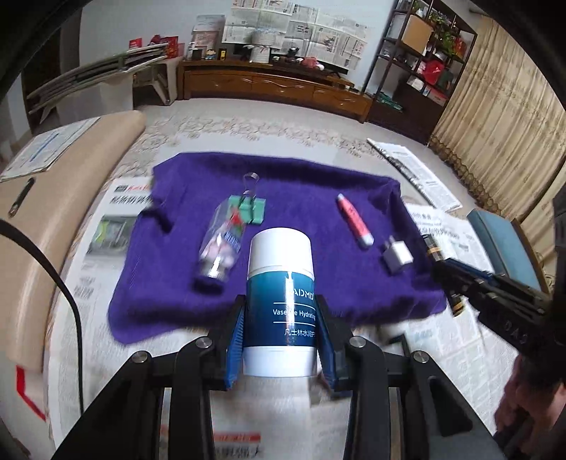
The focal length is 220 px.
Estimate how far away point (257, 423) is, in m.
0.13
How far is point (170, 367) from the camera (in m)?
0.06
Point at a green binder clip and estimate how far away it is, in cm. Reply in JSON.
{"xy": [252, 208], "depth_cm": 23.8}
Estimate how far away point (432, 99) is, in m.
1.58
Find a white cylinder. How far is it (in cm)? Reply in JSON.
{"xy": [279, 323], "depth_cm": 8.6}
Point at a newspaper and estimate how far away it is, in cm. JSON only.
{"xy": [423, 179], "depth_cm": 44.6}
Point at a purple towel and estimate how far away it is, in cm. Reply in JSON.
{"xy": [158, 297], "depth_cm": 14.4}
